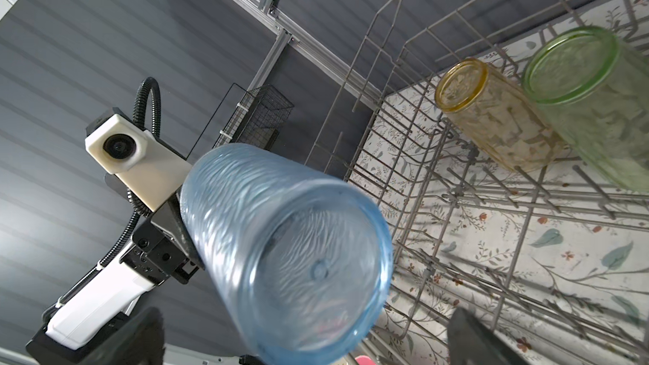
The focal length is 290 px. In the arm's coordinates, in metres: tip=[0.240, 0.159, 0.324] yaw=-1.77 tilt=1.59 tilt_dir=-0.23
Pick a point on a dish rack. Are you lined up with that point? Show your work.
Dish rack: pixel (586, 267)
Where the gripper would land if lowered vertically: (332, 338)
Offset right in the image ≈ 0.068 m
Offset up in the image ≈ 0.154 m
Image right, in the arm's axes = (cos(yaw), sin(yaw)) = (cos(-1.77), sin(-1.77)) = (-0.198, -0.980)
Image up, in the arm's axes = (-sin(yaw), cos(yaw)) = (0.980, -0.198)
Move = offset right × image right + offset up × image up = 0.068 × (-0.198, -0.980) + 0.154 × (0.980, -0.198) = (0.137, -0.097) m
Goal = tip + move = (0.240, 0.159) + (0.137, -0.097) = (0.377, 0.062) m
Length of the move = √(0.137² + (-0.097)²) = 0.168 m
Lined up (within 0.02 m)? 0.168 ≥ 0.02, so no
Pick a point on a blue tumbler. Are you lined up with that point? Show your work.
Blue tumbler: pixel (270, 230)
Where the gripper would land if lowered vertically: (332, 338)
Offset right in the image ≈ 0.018 m (measured parallel to the ground, though from here the point appears left of the landing spot)
Offset up in the image ≈ 0.008 m
Image right, in the arm's axes = (cos(yaw), sin(yaw)) = (cos(-1.77), sin(-1.77)) = (-0.198, -0.980)
Image up, in the arm's axes = (-sin(yaw), cos(yaw)) = (0.980, -0.198)
Move = offset right × image right + offset up × image up = 0.018 × (-0.198, -0.980) + 0.008 × (0.980, -0.198) = (0.004, -0.019) m
Goal = tip + move = (0.240, 0.159) + (0.004, -0.019) = (0.244, 0.140) m
Length of the move = √(0.004² + (-0.019)²) = 0.019 m
Lined up (within 0.02 m)? 0.019 < 0.02, so yes
